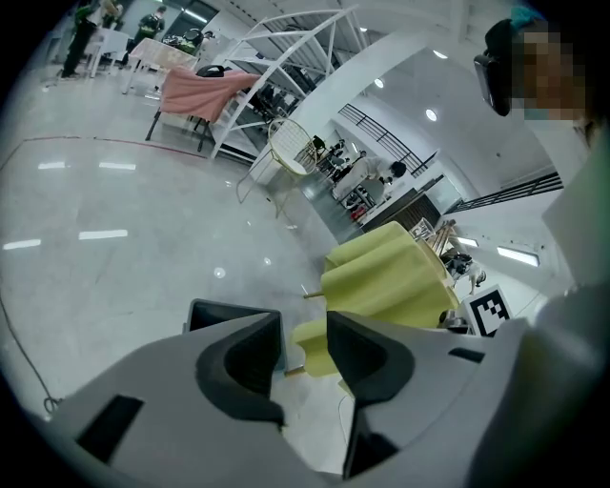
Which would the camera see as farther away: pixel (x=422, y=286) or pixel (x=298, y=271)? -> Pixel (x=298, y=271)
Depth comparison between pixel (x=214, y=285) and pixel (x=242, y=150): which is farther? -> Pixel (x=242, y=150)
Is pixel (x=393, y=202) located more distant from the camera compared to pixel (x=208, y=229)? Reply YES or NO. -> YES
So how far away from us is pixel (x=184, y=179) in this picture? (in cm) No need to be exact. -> About 76 cm
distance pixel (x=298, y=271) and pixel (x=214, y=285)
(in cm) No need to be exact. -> About 61 cm
